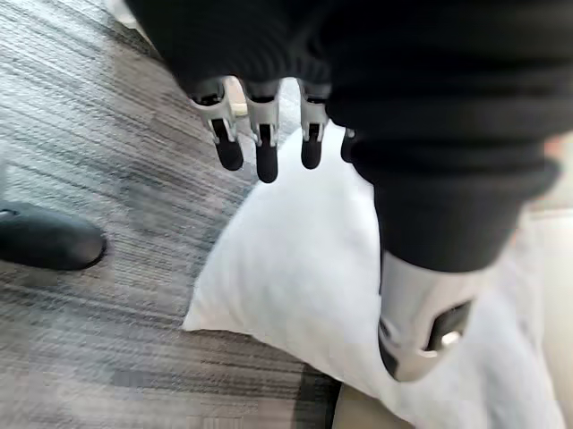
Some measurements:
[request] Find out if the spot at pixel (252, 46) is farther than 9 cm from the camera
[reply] no
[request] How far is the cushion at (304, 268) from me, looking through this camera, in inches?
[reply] 10.1 in
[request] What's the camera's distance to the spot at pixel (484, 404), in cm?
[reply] 16.7 cm
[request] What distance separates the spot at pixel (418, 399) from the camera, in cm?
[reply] 18.7 cm
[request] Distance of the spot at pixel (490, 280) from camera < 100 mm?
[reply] no
